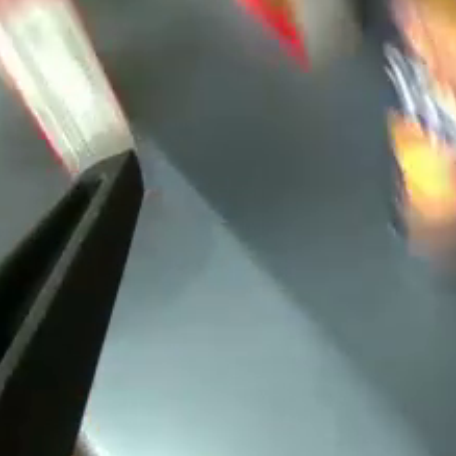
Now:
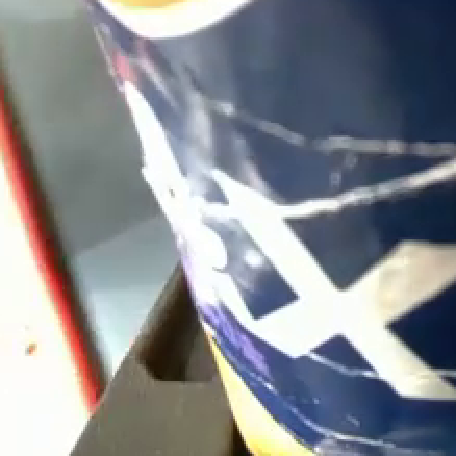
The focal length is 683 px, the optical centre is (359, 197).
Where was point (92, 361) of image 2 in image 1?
hidden
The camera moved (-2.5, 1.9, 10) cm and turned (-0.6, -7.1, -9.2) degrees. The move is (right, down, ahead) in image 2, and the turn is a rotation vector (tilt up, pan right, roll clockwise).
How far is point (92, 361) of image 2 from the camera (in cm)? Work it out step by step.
Match in image 1: hidden, so can't triangulate
Depth ≈ 25.6 cm
